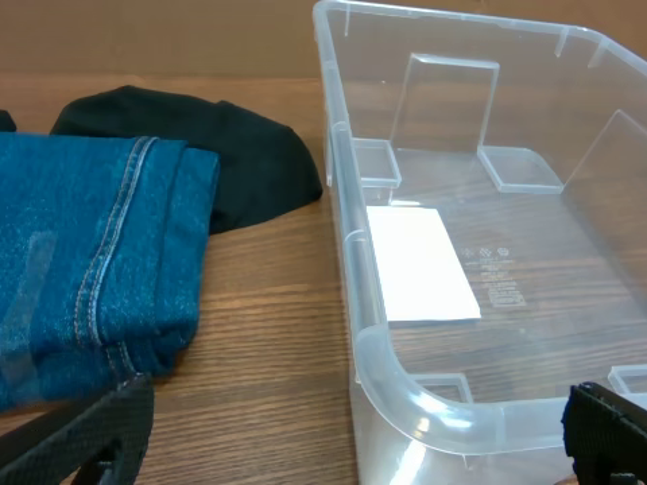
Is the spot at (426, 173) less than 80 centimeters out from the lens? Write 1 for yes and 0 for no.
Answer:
1
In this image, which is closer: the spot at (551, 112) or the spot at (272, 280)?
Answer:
The spot at (272, 280).
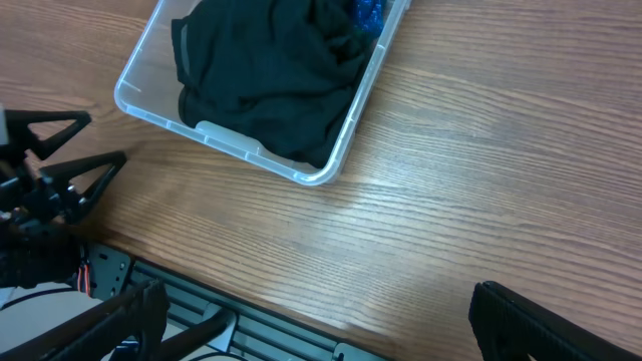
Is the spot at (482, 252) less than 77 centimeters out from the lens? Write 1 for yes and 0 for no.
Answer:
1
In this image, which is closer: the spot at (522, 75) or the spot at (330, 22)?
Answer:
The spot at (330, 22).
